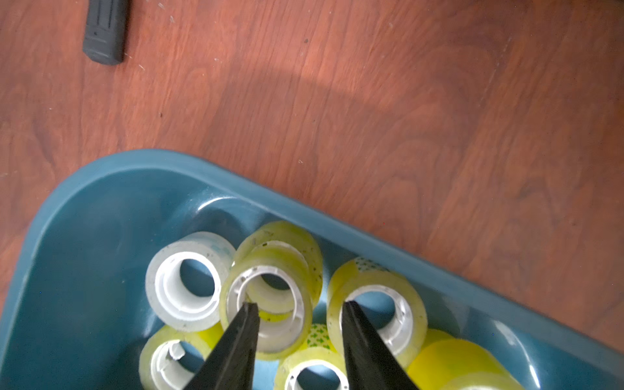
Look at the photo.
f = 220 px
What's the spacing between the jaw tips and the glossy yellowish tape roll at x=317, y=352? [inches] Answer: around 1.2 in
